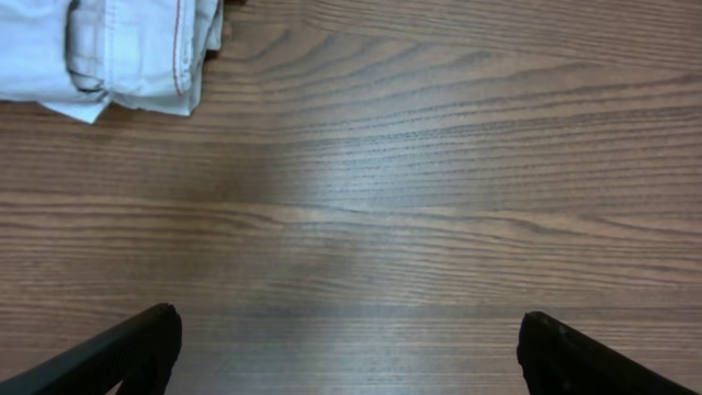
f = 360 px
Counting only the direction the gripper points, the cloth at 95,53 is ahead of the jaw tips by 0.10 metres.
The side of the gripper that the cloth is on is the left.
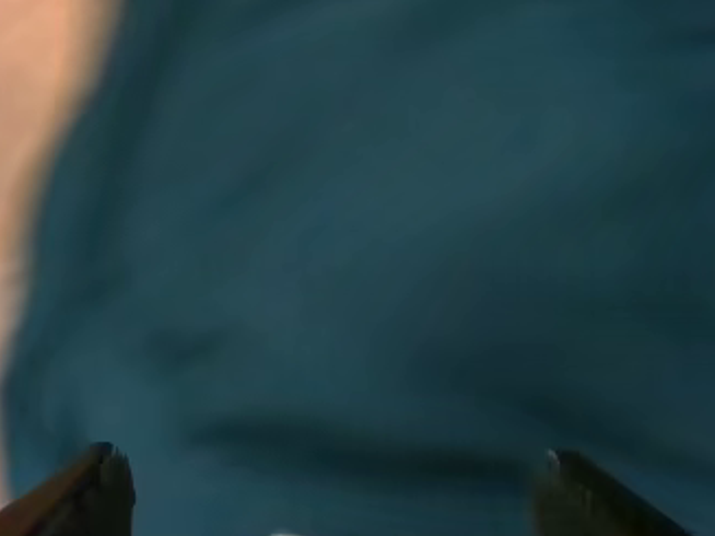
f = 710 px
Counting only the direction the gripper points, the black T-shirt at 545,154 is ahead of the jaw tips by 0.16 metres.
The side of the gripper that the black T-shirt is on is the right.
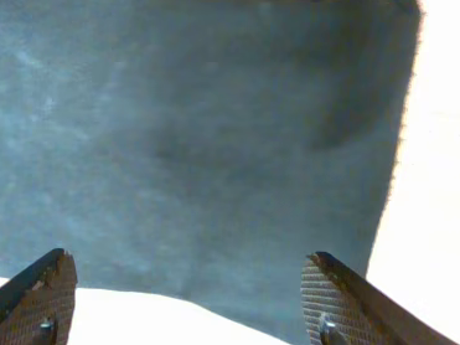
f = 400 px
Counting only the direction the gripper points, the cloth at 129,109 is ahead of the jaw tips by 0.07 metres.
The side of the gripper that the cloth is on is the left.
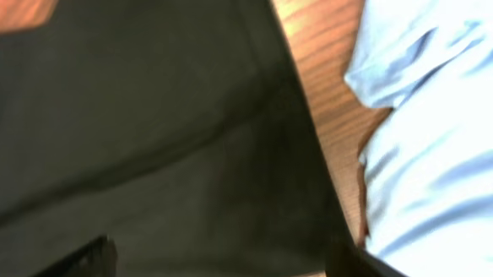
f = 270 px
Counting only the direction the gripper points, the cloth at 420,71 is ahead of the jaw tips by 0.09 metres.
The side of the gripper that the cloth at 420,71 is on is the right.
